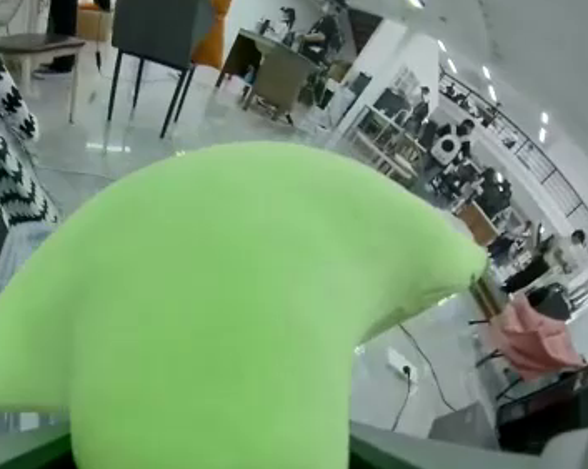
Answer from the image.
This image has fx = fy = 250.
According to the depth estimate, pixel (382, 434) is 0.3 feet from the camera.
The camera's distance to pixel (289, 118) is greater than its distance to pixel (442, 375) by 6.1 feet.
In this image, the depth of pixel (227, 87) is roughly 10.3 feet.
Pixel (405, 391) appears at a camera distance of 3.3 feet.
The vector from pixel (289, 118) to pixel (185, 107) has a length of 5.1 feet.
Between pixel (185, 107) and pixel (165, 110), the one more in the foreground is pixel (165, 110).
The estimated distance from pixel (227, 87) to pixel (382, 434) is 12.3 feet.
